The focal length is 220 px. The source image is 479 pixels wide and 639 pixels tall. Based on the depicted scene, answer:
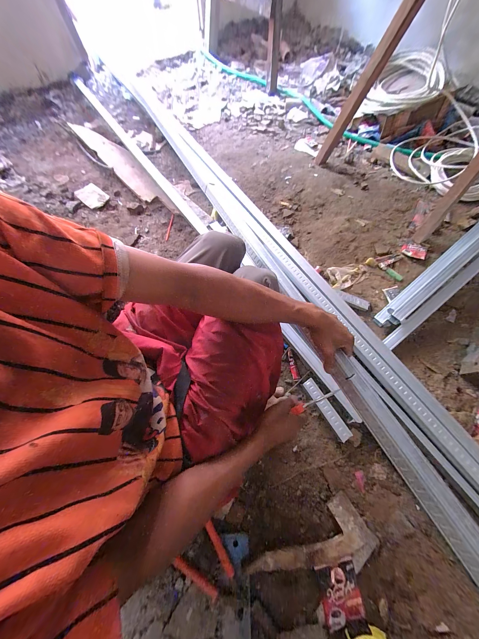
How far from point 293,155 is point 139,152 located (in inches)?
29.64

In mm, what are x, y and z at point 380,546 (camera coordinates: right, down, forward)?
(331, 532, 506)

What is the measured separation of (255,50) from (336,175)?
113.9 centimetres

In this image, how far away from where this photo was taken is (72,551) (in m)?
0.145

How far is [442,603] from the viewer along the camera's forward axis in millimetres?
469

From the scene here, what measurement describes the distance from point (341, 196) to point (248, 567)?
4.262 feet

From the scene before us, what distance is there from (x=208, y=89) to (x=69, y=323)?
1.719 m

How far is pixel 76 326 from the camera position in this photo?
23.6 cm

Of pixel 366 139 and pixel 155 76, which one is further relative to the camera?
pixel 155 76

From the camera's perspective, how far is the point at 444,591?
0.475 meters

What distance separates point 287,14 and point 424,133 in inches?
40.88

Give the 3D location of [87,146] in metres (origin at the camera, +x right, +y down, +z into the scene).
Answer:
(-0.766, -0.873, 1.089)

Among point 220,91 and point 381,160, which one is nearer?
point 381,160

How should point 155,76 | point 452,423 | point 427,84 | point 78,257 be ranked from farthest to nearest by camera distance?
point 155,76
point 427,84
point 452,423
point 78,257

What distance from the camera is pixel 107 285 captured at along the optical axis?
23.4 cm

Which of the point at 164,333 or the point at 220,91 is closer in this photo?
the point at 164,333

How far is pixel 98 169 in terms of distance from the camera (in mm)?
1025

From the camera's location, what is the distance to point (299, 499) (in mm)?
546

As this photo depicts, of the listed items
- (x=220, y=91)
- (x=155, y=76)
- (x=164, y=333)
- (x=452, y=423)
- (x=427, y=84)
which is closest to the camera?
(x=164, y=333)

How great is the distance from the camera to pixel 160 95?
141.2 cm

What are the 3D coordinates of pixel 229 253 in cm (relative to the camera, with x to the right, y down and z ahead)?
(-2.1, -14.1, 46.2)

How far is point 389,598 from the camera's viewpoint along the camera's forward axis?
477mm

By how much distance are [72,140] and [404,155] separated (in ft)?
5.576
